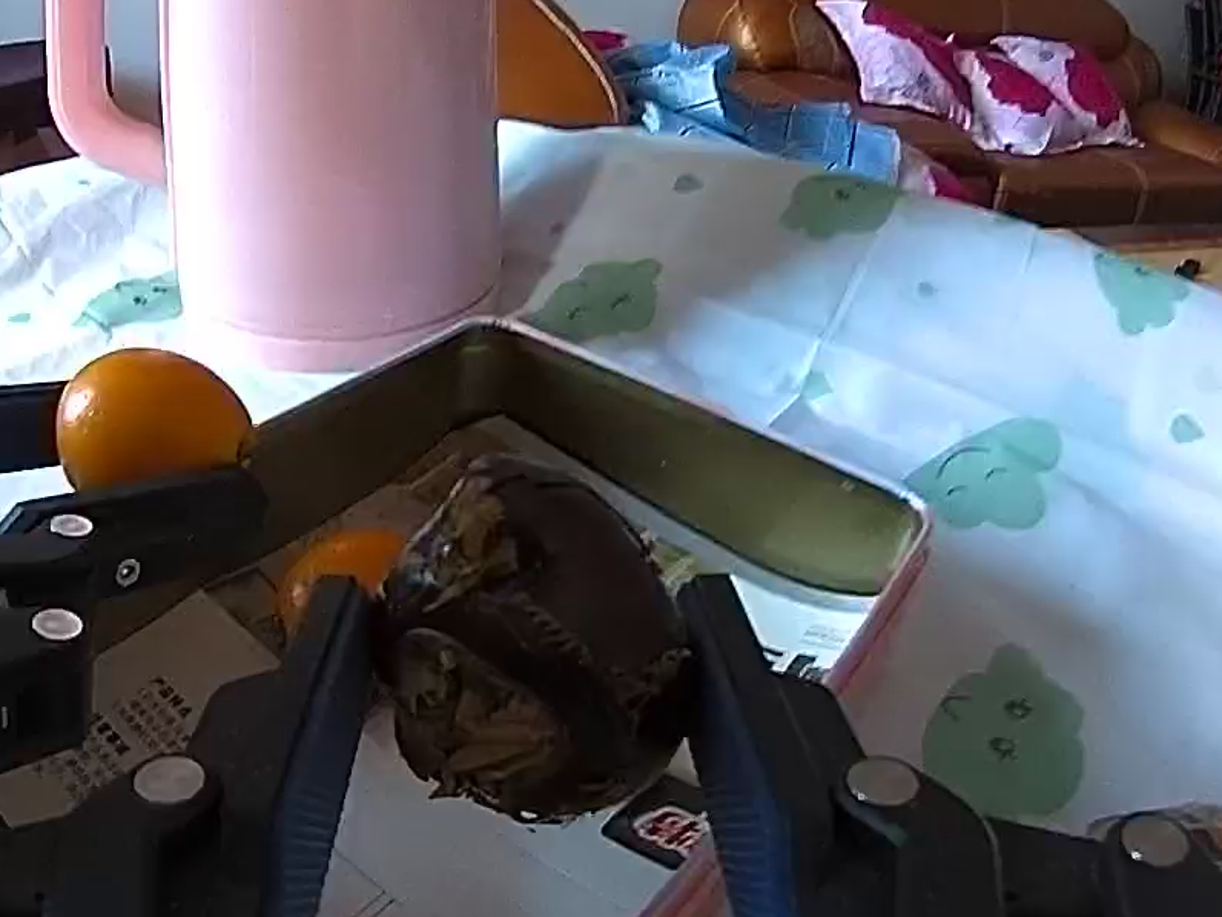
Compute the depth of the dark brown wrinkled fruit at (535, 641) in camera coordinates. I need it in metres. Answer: The dark brown wrinkled fruit at (535, 641) sits about 0.099 m away.
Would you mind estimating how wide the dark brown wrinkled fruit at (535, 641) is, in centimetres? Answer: 3.5 cm, roughly.
